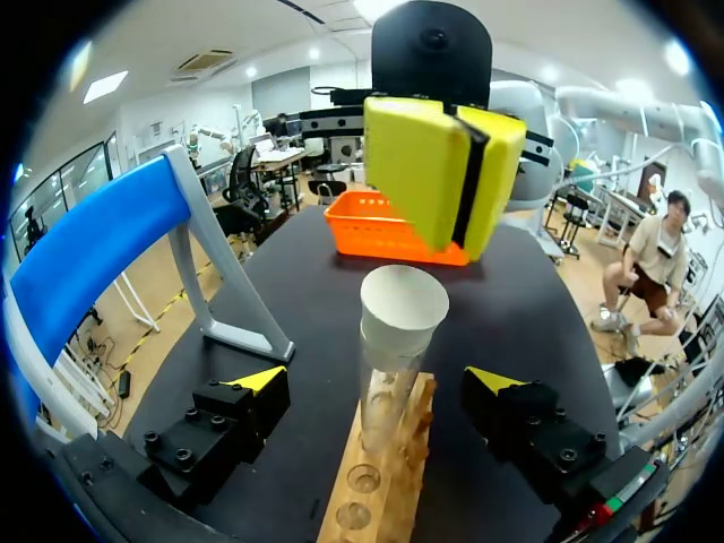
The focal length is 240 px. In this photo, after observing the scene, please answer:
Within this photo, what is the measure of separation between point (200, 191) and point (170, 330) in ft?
5.646

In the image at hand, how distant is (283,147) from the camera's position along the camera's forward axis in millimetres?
2001

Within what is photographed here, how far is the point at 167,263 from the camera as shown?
1923mm

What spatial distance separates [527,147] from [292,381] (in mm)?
314

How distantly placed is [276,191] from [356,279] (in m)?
2.462

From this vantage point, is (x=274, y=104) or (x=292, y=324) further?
(x=274, y=104)

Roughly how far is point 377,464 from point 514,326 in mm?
281

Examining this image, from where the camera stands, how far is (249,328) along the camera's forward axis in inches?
12.80

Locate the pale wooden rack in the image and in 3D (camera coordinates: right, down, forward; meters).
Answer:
[389, 482], at (0.014, 0.178, 0.160)

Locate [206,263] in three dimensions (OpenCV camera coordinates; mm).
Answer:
(-1581, -190, 1870)

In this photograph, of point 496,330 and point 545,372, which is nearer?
point 545,372

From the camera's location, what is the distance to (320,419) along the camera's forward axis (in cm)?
22.8

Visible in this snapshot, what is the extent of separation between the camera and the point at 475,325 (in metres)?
0.331

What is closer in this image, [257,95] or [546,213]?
[546,213]

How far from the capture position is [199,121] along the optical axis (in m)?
3.021

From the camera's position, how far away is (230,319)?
33.6 cm

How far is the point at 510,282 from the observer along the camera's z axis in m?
0.407

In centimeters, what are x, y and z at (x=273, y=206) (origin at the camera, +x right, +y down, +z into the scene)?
(-109.0, -83.1, 235.4)
